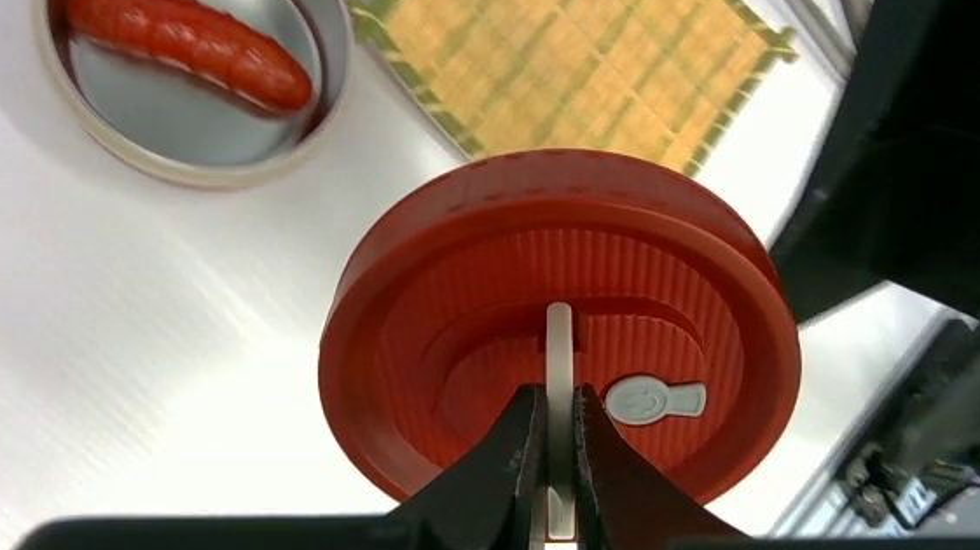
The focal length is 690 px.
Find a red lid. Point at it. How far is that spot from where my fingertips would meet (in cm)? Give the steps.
Where the fingertips would meet: pixel (556, 401), depth ~ 14.9 cm
Red lid: pixel (432, 337), depth ~ 14.8 cm
Forward = object depth - fingertip depth = 14.8 - 14.9 = -0.1 cm
Right of the fingertips ~ -2.7 cm
Down from the fingertips ~ -1.4 cm
Distance = sqrt(forward**2 + right**2 + down**2) = sqrt((-0.1)**2 + (-2.7)**2 + (-1.4)**2) = 3.0 cm
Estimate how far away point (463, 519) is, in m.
0.078
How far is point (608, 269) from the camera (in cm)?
14.2
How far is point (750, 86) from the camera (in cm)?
45.5
